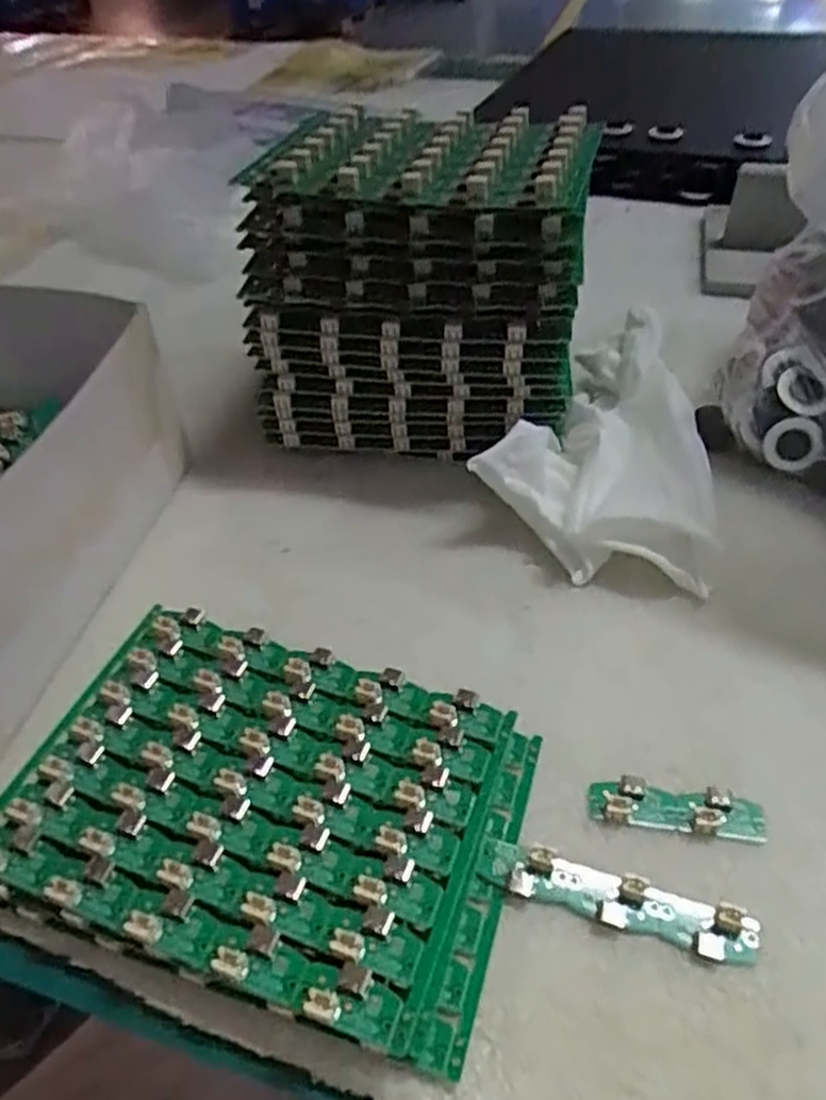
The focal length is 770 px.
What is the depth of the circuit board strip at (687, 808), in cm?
27.5
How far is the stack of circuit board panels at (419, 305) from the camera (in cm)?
41.5
